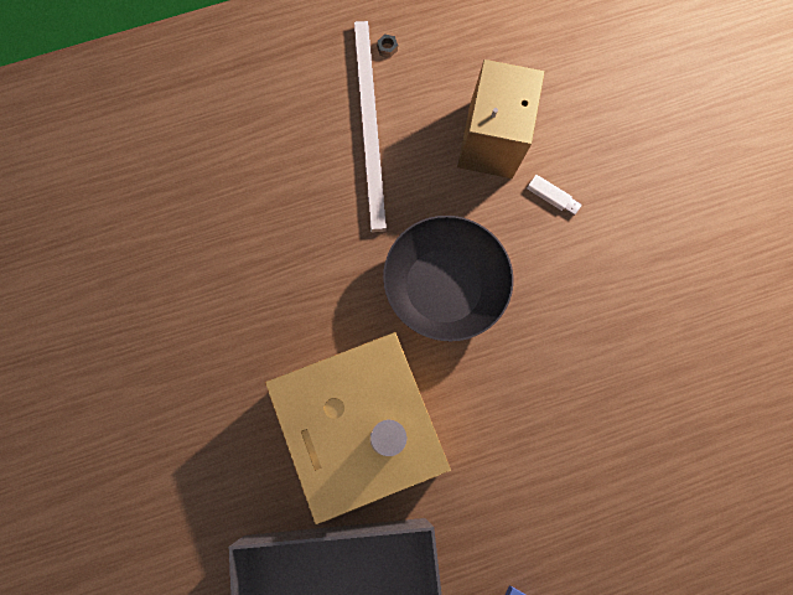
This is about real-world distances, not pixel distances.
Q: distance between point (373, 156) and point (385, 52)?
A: 117 millimetres.
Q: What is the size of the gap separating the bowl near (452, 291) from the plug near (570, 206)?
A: 77 millimetres.
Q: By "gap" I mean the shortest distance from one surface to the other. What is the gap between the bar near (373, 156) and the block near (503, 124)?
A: 76 millimetres.
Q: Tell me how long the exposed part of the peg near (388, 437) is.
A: 62 millimetres.
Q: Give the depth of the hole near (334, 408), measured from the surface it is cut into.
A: 4 millimetres.
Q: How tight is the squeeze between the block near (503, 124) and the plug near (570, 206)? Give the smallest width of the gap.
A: 17 millimetres.
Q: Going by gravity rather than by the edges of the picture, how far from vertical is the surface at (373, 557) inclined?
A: 90 degrees.
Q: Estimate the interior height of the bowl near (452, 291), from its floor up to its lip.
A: 32 millimetres.
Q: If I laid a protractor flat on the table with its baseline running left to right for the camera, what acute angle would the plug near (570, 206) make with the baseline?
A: 34 degrees.
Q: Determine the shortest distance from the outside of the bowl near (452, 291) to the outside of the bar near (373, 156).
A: 28 millimetres.
